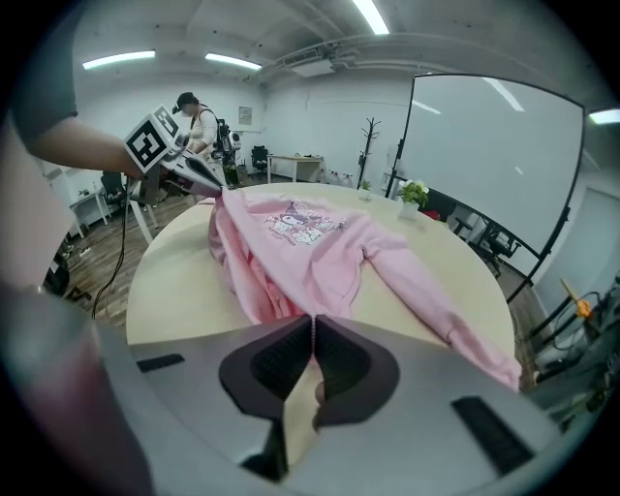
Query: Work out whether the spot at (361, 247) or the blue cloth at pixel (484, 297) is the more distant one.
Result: No blue cloth in view, so I can't say.
Query: How far apart, point to point, are the spot at (366, 219) and the spot at (372, 231)? Give it in meters.
Result: approx 0.065 m
Query: Find the cloth and give the pixel.
Result: (310, 279)
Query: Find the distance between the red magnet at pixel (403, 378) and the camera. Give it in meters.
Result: I can't find the red magnet in this picture.
